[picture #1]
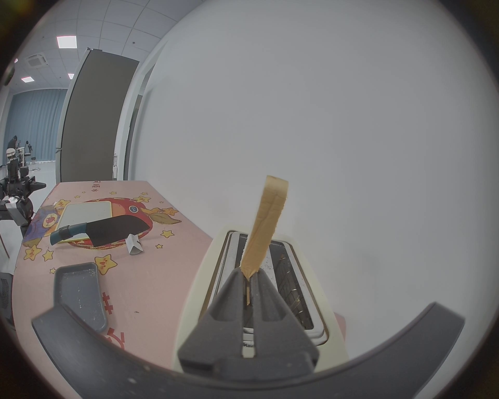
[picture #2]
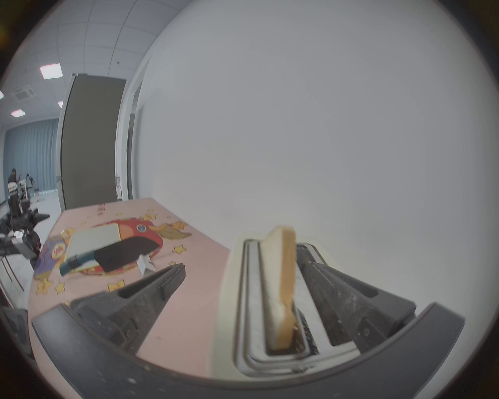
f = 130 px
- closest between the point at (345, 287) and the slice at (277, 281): the point at (345, 287)
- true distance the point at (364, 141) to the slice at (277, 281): 25 centimeters
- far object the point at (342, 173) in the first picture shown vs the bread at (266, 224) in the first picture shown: the point at (342, 173) in the first picture shown
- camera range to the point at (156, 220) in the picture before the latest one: 42 centimeters
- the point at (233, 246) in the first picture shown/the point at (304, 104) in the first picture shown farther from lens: the point at (304, 104) in the first picture shown
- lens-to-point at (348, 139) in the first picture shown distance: 21 centimeters
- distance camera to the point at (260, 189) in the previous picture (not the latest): 32 centimeters
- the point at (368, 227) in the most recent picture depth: 19 centimeters
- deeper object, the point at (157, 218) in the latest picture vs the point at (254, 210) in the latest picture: the point at (157, 218) in the latest picture
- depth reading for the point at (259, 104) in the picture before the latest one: 30 centimeters
